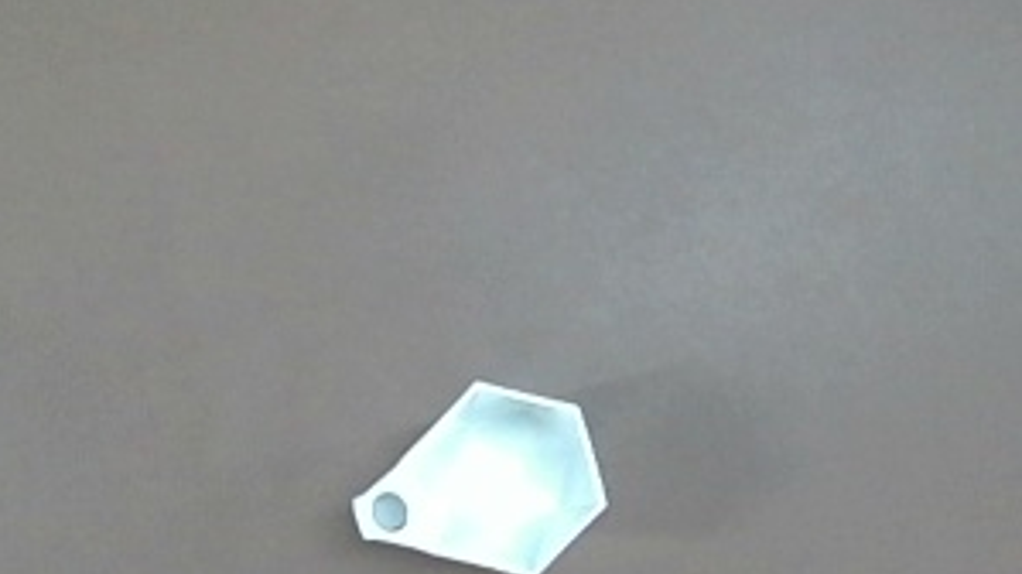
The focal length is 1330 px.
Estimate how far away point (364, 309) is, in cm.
65.4
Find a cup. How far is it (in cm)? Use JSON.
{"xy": [487, 483], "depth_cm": 63.0}
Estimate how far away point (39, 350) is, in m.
0.659
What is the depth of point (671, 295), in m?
0.651
